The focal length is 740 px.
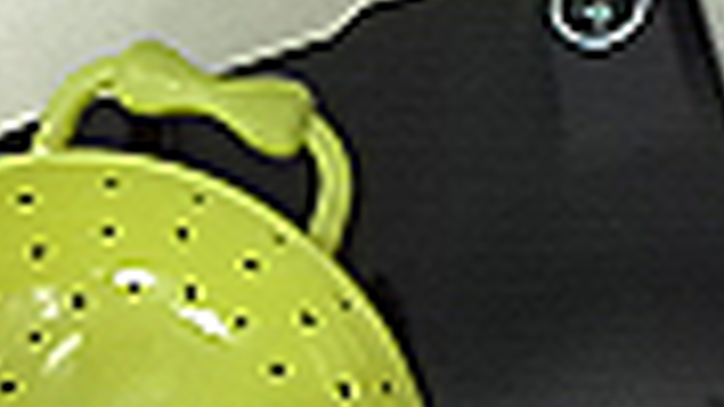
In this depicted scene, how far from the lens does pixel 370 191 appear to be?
18.54 inches

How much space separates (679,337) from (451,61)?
209 millimetres

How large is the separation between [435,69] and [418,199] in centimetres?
8.7

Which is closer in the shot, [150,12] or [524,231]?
[524,231]

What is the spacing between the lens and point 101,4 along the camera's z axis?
88.4 centimetres

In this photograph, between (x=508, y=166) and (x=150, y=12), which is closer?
(x=508, y=166)

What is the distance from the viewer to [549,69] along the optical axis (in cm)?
44.8

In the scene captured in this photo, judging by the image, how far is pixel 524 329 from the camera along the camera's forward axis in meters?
0.419

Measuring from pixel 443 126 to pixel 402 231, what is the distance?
7.1 cm

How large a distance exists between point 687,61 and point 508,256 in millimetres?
149

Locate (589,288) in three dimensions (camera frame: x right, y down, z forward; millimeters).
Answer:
(124, 47, 412)

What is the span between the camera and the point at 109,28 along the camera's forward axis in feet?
3.003

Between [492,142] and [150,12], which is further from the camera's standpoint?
[150,12]

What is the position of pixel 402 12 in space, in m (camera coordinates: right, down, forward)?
(0.027, -0.130, 0.496)

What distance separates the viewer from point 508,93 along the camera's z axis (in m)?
0.454

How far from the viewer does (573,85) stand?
44.0 cm

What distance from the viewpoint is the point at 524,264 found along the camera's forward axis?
42.7 centimetres

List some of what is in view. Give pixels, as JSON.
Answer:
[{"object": "yellow-green bowl", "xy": [77, 386]}]
